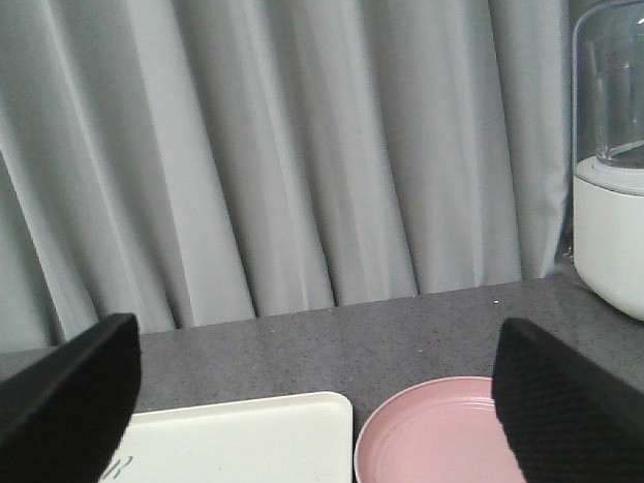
**Question:** I want to know how far the spot at <343, 183> is from the camera.
**Answer:** The spot at <343, 183> is at a depth of 750 mm.

**Question:** I want to know how far the spot at <503, 381> is from the camera.
**Answer:** The spot at <503, 381> is at a depth of 120 mm.

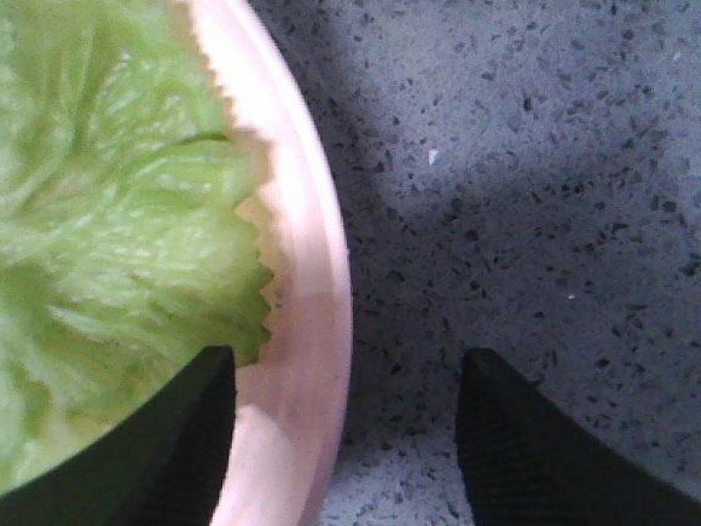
**Question:** I want to know how far the spot at <387, 323> is from the camera.
**Answer:** The spot at <387, 323> is at a depth of 135 mm.

**Question:** I want to know how far the spot at <274, 62> is from the camera.
**Answer:** The spot at <274, 62> is at a depth of 111 mm.

